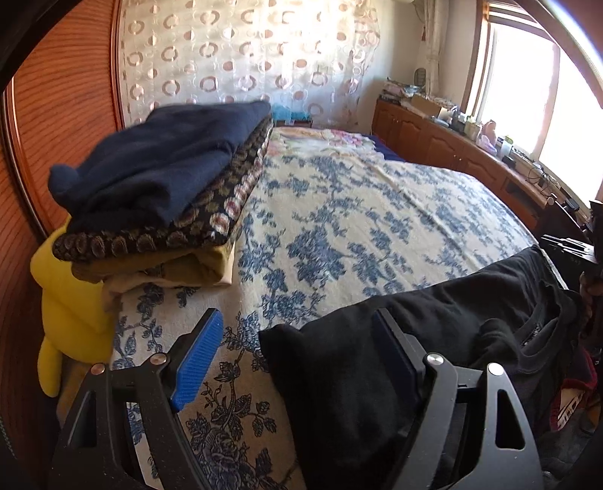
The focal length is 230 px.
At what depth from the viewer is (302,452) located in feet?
0.306

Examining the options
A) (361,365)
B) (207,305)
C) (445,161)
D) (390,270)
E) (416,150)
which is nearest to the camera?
(361,365)

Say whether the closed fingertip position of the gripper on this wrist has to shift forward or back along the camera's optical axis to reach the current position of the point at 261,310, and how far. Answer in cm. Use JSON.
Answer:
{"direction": "forward", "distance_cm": 3.0}

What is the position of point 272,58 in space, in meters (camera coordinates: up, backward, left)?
(1.579, -1.392, 0.200)

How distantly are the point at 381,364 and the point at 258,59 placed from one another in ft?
6.813

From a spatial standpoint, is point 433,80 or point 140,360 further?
point 433,80

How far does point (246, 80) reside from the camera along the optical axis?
1485mm

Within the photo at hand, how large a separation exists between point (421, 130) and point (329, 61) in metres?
0.980

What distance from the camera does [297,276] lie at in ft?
0.609

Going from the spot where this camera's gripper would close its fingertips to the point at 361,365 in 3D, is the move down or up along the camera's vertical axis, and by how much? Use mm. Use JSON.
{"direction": "down", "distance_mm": 30}

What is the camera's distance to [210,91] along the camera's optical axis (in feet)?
4.779

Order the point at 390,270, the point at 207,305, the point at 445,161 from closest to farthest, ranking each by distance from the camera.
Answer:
the point at 207,305
the point at 390,270
the point at 445,161

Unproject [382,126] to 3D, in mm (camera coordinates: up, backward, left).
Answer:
(1215, -1896, -824)

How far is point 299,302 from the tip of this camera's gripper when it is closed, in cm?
3.9

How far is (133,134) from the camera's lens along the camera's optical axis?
0.165 meters

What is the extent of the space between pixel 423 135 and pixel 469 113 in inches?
23.02

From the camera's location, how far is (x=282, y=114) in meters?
1.710

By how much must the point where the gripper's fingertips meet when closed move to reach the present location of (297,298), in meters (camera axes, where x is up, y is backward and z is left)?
(0.001, -0.041, 0.000)

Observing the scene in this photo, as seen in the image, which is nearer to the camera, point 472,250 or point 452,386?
point 452,386

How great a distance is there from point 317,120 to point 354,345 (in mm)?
2161

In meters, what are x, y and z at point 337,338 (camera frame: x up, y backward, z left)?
(-0.050, -0.130, -0.024)

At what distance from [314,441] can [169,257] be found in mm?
140

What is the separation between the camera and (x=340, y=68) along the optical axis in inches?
60.56

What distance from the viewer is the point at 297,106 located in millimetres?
1753

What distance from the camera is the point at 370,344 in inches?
5.08

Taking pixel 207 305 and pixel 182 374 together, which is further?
pixel 207 305

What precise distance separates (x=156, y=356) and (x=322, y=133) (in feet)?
4.730
